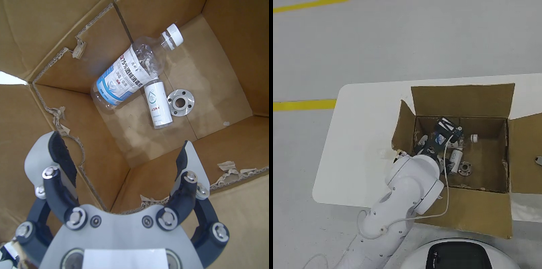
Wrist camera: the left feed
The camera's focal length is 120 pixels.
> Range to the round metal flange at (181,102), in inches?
I'd estimate 10.5 inches.
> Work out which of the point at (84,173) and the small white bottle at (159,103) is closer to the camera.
The point at (84,173) is in front.
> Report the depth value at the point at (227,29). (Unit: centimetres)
Somewhere near 19.5 centimetres.
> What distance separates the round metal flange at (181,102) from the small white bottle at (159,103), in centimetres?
Approximately 5.5 centimetres.
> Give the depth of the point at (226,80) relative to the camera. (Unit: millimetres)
Looks like 248 millimetres.
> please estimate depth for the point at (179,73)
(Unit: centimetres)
Around 26.2 centimetres.
